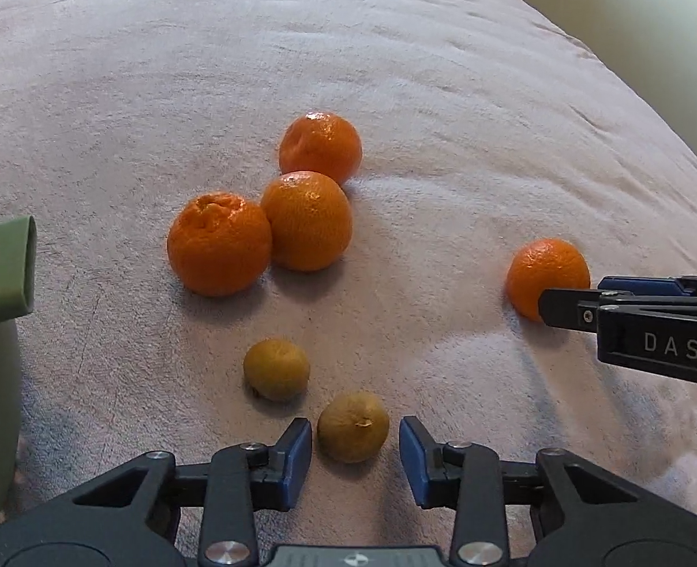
**From where this photo was taken, how far away is the small brown fruit at pixel (x=353, y=426)?**
~152 mm

